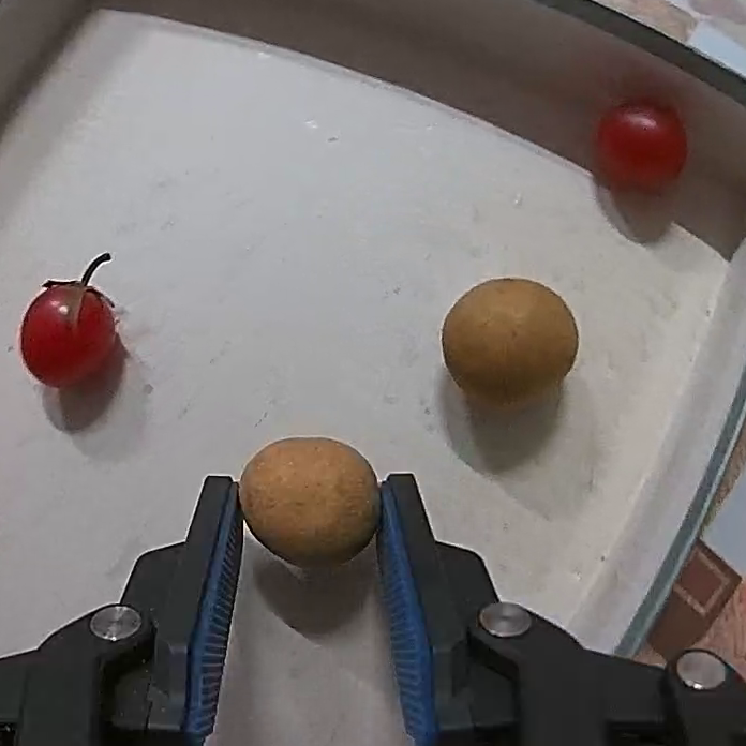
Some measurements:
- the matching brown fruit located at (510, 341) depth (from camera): 11.6 cm
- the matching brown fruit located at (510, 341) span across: 2.6 cm
